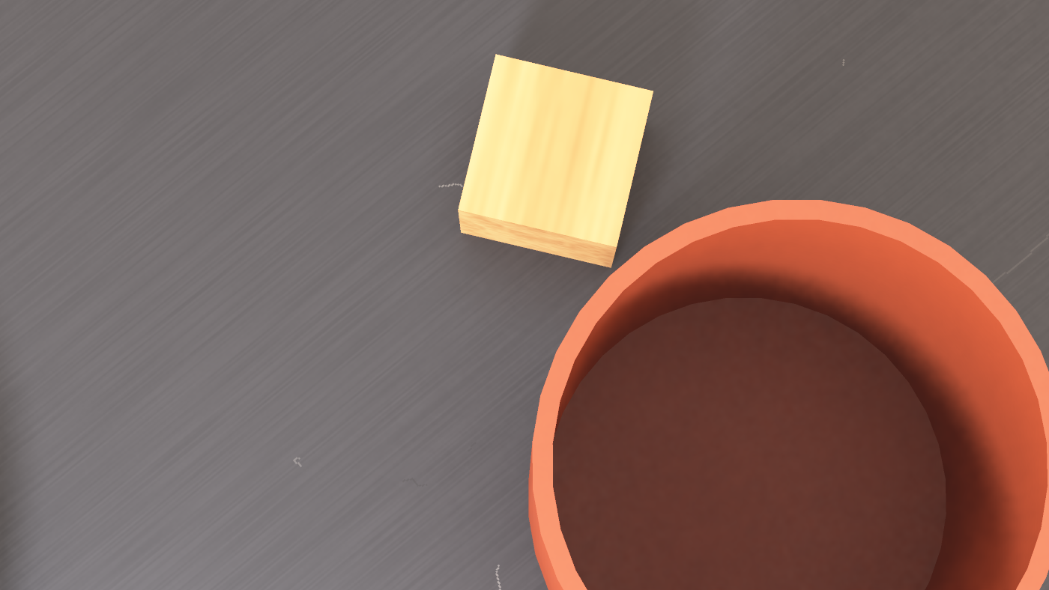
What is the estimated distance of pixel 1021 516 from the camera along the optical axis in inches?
17.43

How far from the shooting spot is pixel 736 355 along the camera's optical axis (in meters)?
0.527

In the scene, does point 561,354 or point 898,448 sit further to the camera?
point 898,448

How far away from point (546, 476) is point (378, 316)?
11.4 cm

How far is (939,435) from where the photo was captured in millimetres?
522

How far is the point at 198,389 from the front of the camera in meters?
0.530

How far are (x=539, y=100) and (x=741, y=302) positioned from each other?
0.055m

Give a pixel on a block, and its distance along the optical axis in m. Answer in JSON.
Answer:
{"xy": [554, 160], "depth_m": 0.507}

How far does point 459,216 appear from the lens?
1.685 feet

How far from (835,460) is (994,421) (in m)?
0.064

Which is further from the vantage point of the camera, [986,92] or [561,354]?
[986,92]

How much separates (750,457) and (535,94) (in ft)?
0.255

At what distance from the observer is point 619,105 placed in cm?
50.8

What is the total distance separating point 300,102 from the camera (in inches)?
21.13

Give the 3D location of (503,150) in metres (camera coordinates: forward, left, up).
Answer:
(0.507, 0.004, 0.025)

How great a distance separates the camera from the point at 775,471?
52.5cm

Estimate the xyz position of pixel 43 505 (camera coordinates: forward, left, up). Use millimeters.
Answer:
(528, 88, -38)
